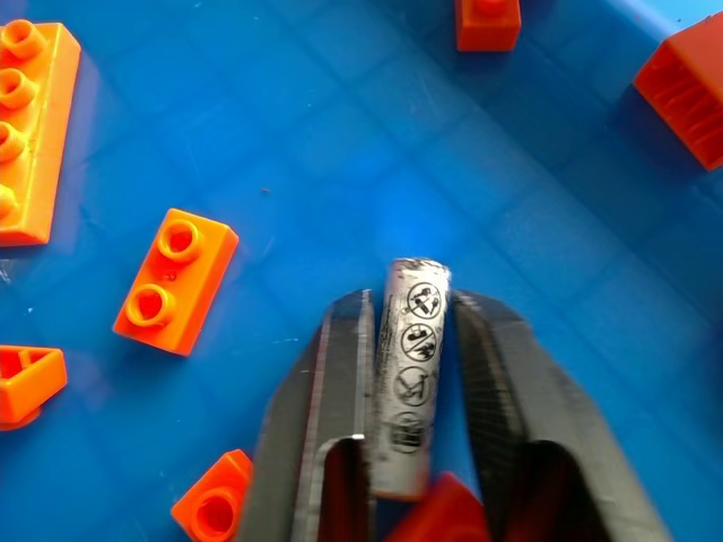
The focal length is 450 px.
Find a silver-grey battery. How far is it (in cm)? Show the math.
Location: (409, 363)
Edge pixels: (393, 498), (421, 258)
Span in the image = sqrt((421 - 393)**2 + (498 - 258)**2) = 242 px
Actual span ~ 4.9 cm
Distance = focal length * actual span / span in the image = 450 * 4.9 / 242 = 9.1 cm
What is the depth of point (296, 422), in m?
0.062
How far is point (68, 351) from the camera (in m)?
0.106
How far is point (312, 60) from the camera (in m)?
0.129
